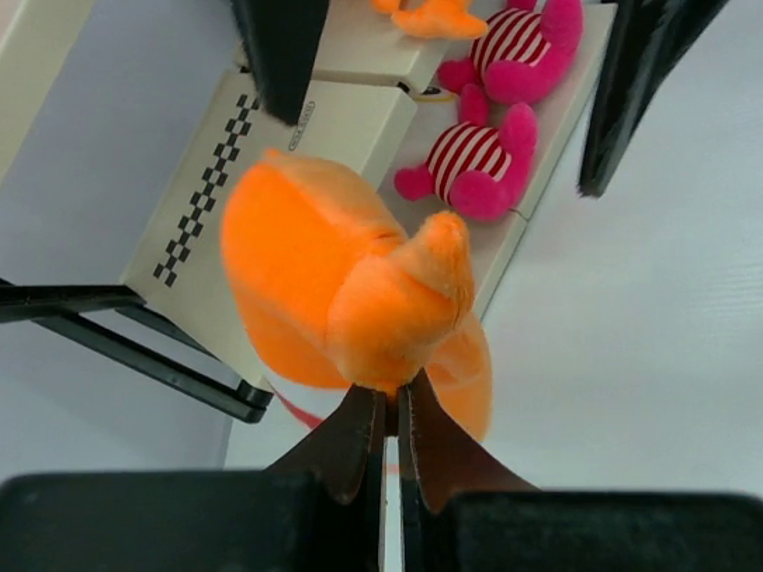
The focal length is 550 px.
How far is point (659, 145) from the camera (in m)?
0.501
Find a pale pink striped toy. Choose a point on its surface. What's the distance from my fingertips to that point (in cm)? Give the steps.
Where the fingertips would meet: at (393, 378), depth ~ 14.9 cm
Pale pink striped toy: at (524, 56), depth ~ 51.1 cm
Forward = object depth - fingertip depth = 51.1 - 14.9 = 36.2 cm
Right of the fingertips ~ 12.6 cm
Down from the fingertips ~ -25.3 cm
Distance = sqrt(forward**2 + right**2 + down**2) = sqrt(36.2**2 + 12.6**2 + (-25.3)**2) = 45.9 cm
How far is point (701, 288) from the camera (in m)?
0.447
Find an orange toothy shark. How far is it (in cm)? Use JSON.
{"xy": [346, 302], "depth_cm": 11.5}
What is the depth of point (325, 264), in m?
0.120
